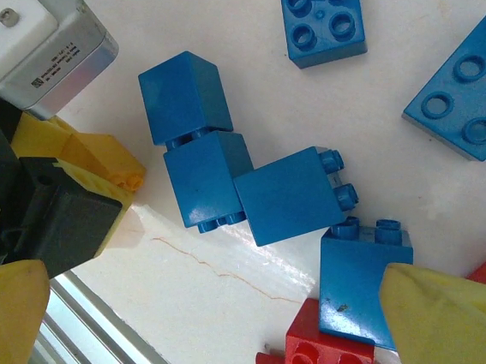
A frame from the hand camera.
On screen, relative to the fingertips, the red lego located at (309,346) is lower.
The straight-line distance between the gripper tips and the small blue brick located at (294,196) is 5.7 centimeters.
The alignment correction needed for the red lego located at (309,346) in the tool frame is 3.7 centimeters right and 5.1 centimeters down.
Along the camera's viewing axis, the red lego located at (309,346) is 12.9 centimeters out.
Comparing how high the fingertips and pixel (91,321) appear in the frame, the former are higher.
